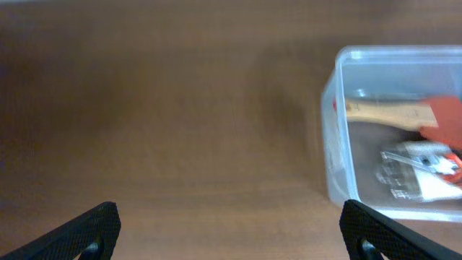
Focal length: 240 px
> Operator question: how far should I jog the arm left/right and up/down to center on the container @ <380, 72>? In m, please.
Right 0.200 m and up 0.005 m
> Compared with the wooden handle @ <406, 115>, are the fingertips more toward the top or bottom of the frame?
Bottom
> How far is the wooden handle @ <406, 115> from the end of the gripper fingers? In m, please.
About 0.336 m
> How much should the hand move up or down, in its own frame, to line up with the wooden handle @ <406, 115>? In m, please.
Down 0.051 m
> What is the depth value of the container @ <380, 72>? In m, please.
About 0.311 m
